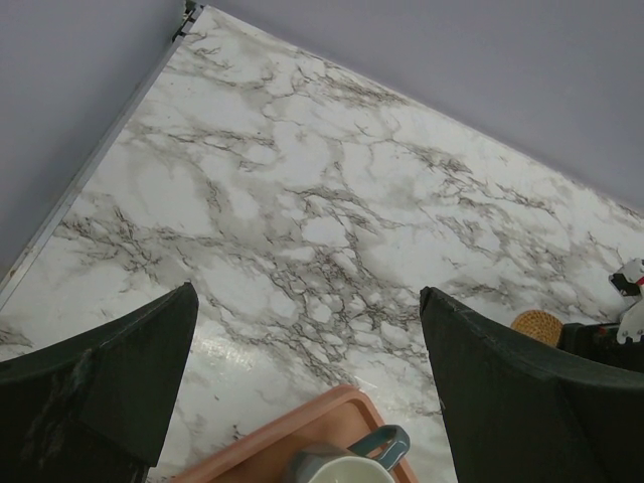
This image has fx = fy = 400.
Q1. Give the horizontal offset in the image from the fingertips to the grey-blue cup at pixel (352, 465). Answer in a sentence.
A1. The side offset from the fingertips to the grey-blue cup at pixel (352, 465) works out to 2.7 centimetres right.

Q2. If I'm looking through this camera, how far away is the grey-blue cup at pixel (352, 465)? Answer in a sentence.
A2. The camera depth at the grey-blue cup at pixel (352, 465) is 28.5 centimetres.

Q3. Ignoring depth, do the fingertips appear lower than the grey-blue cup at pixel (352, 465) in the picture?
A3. No.

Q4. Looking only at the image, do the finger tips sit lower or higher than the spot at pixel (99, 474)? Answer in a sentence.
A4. In the image, the finger tips appear higher than the spot at pixel (99, 474).

